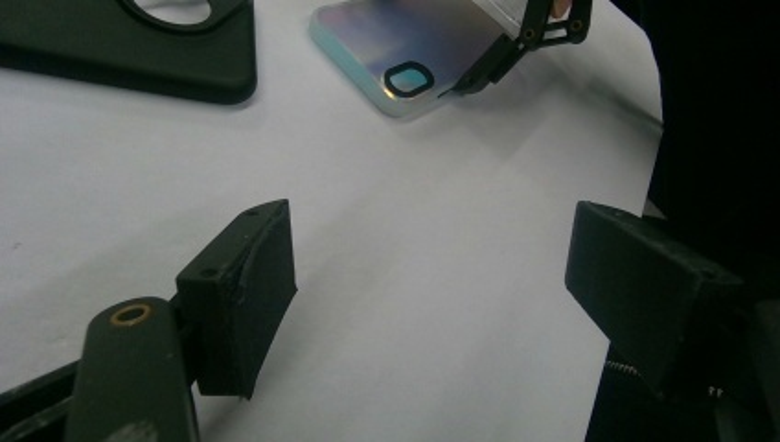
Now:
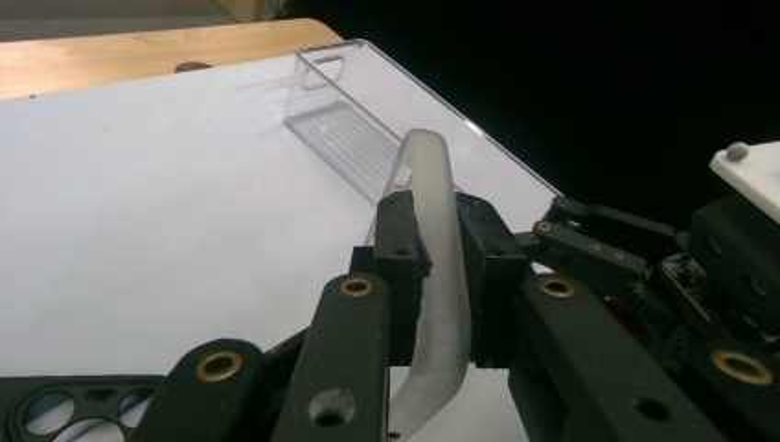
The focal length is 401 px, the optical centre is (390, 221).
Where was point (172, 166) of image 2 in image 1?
out of view
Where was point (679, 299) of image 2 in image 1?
out of view
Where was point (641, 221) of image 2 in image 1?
moved
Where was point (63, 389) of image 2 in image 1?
out of view
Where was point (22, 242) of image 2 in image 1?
out of view
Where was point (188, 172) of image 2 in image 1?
out of view
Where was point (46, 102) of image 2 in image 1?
out of view
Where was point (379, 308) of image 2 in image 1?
on the gripper
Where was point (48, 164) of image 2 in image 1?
out of view
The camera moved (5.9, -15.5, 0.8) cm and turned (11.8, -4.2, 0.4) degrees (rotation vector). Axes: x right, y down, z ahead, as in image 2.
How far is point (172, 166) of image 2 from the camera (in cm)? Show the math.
In image 1: out of view, so can't triangulate
Estimated depth ≈ 30.6 cm
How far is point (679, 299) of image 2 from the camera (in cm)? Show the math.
In image 1: out of view, so can't triangulate
Estimated depth ≈ 15.8 cm
